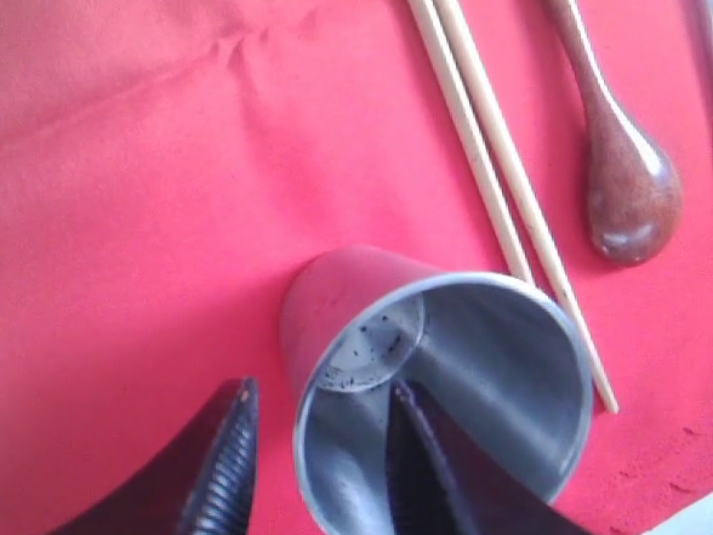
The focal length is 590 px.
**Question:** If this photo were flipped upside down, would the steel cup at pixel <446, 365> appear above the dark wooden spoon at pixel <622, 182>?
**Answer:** yes

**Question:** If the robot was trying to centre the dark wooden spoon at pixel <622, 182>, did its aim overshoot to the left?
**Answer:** yes

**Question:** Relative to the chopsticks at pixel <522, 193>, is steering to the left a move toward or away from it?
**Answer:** away from

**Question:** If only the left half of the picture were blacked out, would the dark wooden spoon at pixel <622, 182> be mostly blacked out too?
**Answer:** no

